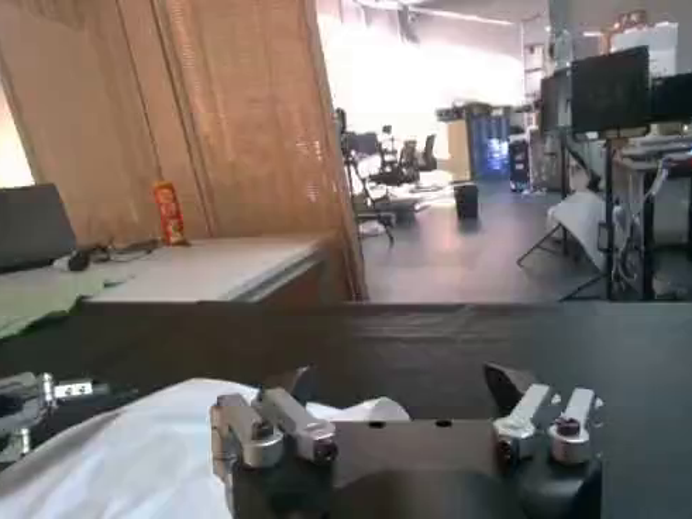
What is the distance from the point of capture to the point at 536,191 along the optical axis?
20.334 feet

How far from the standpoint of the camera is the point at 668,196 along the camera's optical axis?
374.7 centimetres

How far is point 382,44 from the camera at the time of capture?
20.786ft

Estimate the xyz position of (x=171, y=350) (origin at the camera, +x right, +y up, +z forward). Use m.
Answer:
(-0.259, -0.135, 0.699)

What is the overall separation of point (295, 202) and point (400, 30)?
575.5 centimetres

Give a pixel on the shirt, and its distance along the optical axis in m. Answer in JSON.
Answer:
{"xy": [121, 459], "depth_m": 0.395}

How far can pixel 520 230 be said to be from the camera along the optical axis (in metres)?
4.307

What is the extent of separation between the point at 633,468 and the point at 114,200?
193.0 centimetres

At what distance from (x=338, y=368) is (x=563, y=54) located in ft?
12.281

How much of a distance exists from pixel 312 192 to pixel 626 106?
145.8 centimetres

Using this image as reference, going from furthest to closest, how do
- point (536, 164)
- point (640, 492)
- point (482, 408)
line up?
1. point (536, 164)
2. point (482, 408)
3. point (640, 492)

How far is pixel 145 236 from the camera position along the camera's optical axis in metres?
1.836

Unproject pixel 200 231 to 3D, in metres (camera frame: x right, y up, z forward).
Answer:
(-0.535, 0.101, 1.748)

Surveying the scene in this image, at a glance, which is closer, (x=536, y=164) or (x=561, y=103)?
(x=561, y=103)

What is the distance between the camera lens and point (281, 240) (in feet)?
4.567

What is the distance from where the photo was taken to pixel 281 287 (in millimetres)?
1138

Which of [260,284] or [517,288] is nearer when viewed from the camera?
[260,284]

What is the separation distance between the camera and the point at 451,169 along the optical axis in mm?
6824
